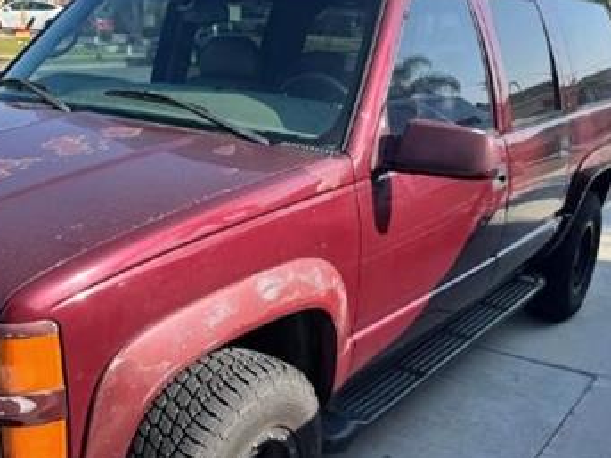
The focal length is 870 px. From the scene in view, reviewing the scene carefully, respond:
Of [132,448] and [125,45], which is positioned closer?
[132,448]

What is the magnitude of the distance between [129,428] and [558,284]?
12.5 ft

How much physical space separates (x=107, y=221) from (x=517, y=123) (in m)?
2.45

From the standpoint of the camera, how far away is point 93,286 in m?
1.84

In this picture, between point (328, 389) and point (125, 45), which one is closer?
point (328, 389)

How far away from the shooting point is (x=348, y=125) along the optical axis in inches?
111

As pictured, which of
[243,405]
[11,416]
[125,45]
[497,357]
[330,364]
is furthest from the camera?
[497,357]

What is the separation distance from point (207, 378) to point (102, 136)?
971 millimetres

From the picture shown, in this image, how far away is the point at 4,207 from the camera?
2082 millimetres

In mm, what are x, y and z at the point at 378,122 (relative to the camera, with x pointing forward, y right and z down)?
(2913, 234, -347)

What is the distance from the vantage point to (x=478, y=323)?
4.22m

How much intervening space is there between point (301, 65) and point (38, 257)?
1.50 metres

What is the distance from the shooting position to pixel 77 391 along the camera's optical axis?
1837mm

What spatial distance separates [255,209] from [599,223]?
3.92m

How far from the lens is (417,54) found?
327cm

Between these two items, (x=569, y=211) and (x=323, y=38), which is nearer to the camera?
(x=323, y=38)

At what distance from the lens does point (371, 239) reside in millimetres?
2863

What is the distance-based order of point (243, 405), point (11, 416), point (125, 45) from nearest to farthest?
point (11, 416) < point (243, 405) < point (125, 45)

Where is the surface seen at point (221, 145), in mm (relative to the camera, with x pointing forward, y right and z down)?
(2743, -264, -263)

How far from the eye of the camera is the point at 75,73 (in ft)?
11.2

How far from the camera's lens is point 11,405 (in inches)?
68.7

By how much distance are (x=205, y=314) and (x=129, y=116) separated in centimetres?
113

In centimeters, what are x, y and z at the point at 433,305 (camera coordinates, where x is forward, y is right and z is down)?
(352, 50, 30)
